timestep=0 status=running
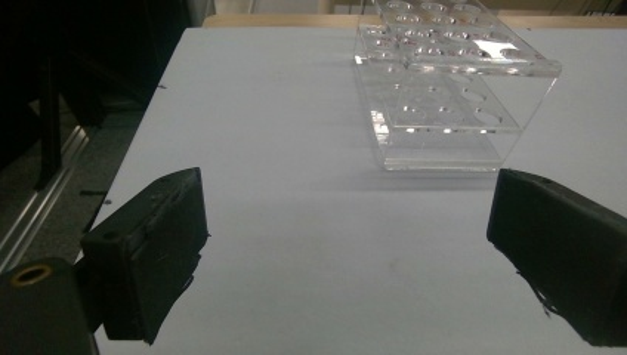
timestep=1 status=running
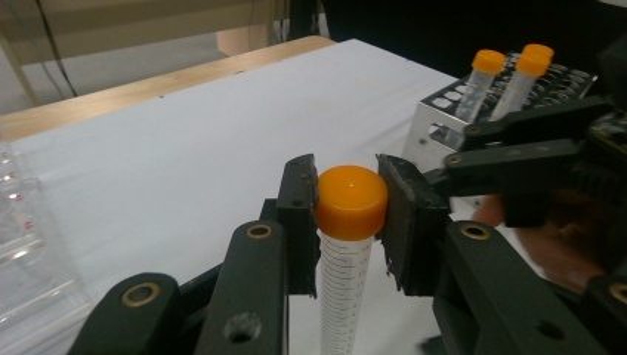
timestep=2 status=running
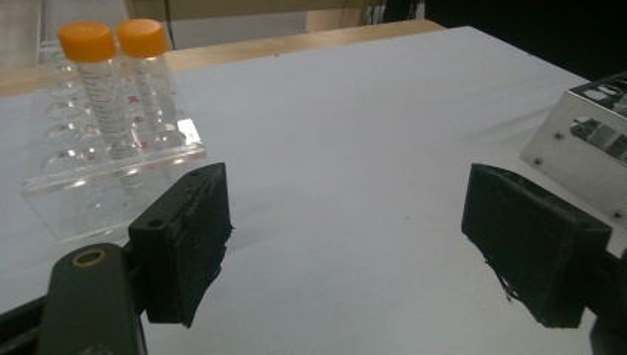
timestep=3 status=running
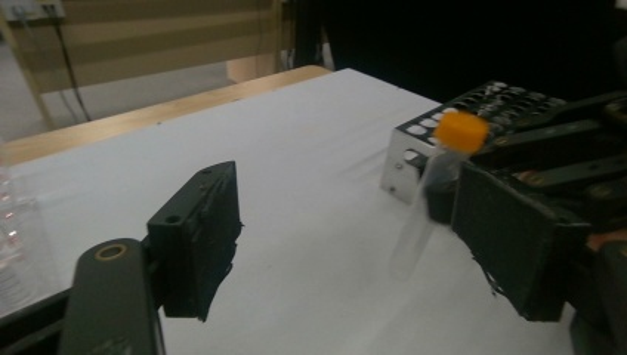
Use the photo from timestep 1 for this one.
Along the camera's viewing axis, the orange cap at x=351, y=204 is 0.092 m out.
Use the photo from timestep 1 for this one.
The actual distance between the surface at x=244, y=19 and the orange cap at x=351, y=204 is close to 1.785 m.
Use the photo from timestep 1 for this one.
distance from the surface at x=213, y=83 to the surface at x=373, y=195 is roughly 0.406 m
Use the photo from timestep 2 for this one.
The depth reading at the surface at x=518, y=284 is 0.078 m.
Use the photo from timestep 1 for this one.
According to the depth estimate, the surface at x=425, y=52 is 1.145 m from the camera.
